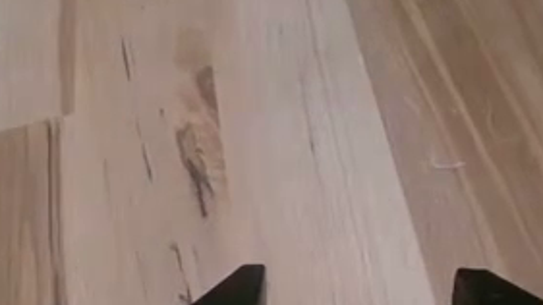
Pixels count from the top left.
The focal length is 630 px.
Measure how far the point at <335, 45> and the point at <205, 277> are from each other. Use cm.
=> 7.8 centimetres
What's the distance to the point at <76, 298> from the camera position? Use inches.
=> 6.3 inches
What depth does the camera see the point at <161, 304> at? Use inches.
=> 6.1 inches
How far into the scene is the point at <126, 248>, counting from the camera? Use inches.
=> 6.5 inches
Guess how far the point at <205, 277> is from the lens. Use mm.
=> 156 millimetres
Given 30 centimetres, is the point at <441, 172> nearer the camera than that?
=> yep
